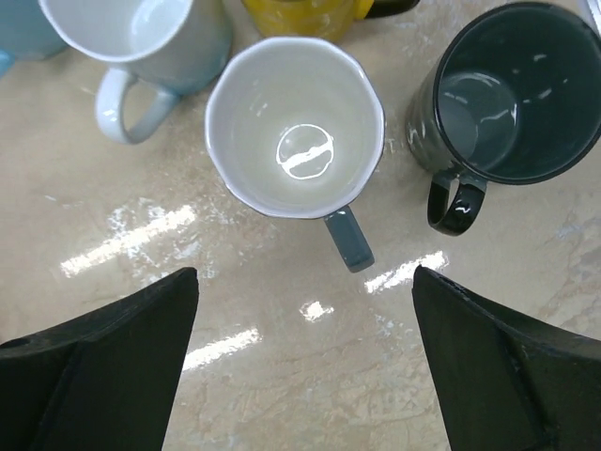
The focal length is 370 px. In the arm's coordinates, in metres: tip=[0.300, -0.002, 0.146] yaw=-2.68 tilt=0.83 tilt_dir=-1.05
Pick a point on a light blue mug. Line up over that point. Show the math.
Light blue mug: pixel (28, 37)
Spot straight below the gripper: (318, 245)
Offset right in the image ≈ -0.189 m
Offset up in the image ≈ 0.142 m
Image right, in the arm's axes = (cos(yaw), sin(yaw)) = (cos(-2.68), sin(-2.68)) = (-0.895, -0.445)
Image up, in the arm's axes = (-sin(yaw), cos(yaw)) = (0.445, -0.895)
Move = offset right × image right + offset up × image up = -0.189 × (-0.895, -0.445) + 0.142 × (0.445, -0.895) = (0.232, -0.043) m
Goal = tip + move = (0.300, -0.002) + (0.232, -0.043) = (0.532, -0.045) m
Distance to move = √(0.232² + (-0.043)²) = 0.236 m
Already lined up (within 0.02 m)? 0.236 ≥ 0.02, so no
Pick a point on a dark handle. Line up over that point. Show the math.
Dark handle: pixel (343, 225)
Spot straight below the gripper: (318, 245)
Offset right in the image ≈ 0.016 m
Offset up in the image ≈ 0.019 m
Image right, in the arm's axes = (cos(yaw), sin(yaw)) = (cos(-2.68), sin(-2.68)) = (-0.895, -0.445)
Image up, in the arm's axes = (-sin(yaw), cos(yaw)) = (0.445, -0.895)
Move = offset right × image right + offset up × image up = 0.016 × (-0.895, -0.445) + 0.019 × (0.445, -0.895) = (-0.006, -0.024) m
Goal = tip + move = (0.300, -0.002) + (-0.006, -0.024) = (0.294, -0.026) m
Distance to move = √((-0.006)² + (-0.024)²) = 0.025 m
Already lined up (within 0.02 m)? 0.025 ≥ 0.02, so no
